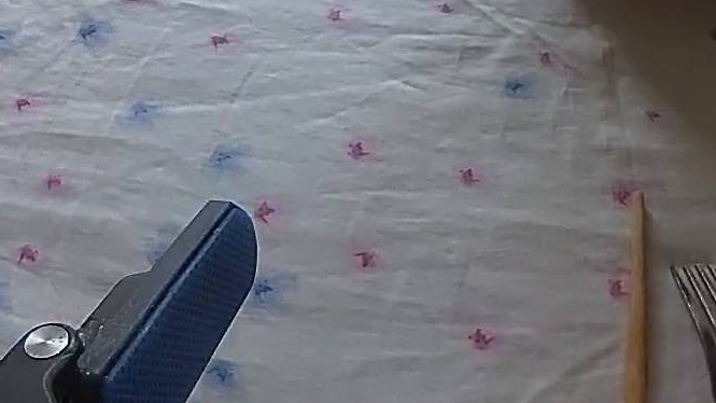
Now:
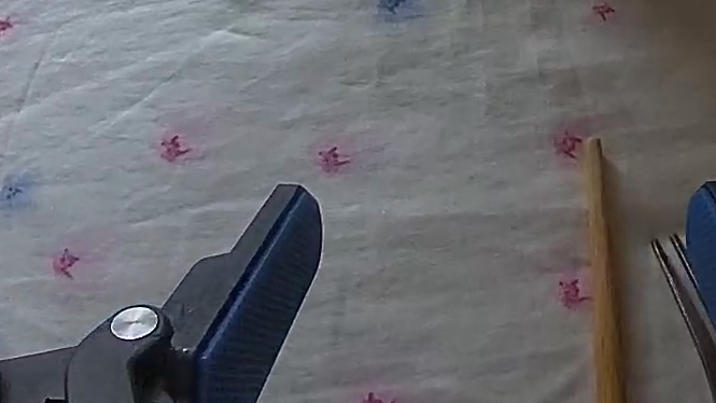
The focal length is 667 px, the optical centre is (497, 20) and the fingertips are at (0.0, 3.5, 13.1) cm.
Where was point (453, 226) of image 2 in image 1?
[544, 233]
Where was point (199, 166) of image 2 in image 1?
[375, 165]
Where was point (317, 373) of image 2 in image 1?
[444, 311]
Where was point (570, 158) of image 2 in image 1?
[622, 203]
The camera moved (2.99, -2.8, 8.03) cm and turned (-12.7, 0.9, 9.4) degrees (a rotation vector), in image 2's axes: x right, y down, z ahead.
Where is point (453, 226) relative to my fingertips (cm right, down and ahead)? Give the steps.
In image 1: (544, 233)
Lens distortion: small
With the camera's turn undone = (544, 233) rotated by (12.7, -0.9, -9.4) degrees = (553, 70)
Parallax in y = 70 - 226 = -156 px
Pixels from centre = 70 - 20 = 50 px
Depth = (focal length * move down - pixels from centre * move ahead) / parallax = (667 * (-2.8) - 50 * 8.03) / (-156) = (-1867.6 - 401.5) / (-156) = -2269.1 / (-156) = 14.5 cm
Right of the camera: about -1.0 cm
Down from the camera: about 4.7 cm
From the fingertips = (right, down, depth) - fingertips = (-1.0, 4.7, 14.5) - (0.0, 3.5, 13.1) = (-1.0, 1.2, 1.4) cm
Between the fingers? maybe
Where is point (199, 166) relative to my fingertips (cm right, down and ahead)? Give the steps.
In image 1: (375, 165)
Lens distortion: too large to triangulate
Depth by eye: about 14.2 cm
Right of the camera: about -6.9 cm
Down from the camera: about 3.4 cm
From the fingertips = (right, down, depth) - fingertips = (-6.9, 3.4, 14.2) - (0.0, 3.5, 13.1) = (-6.9, -0.1, 1.1) cm
Between the fingers? no
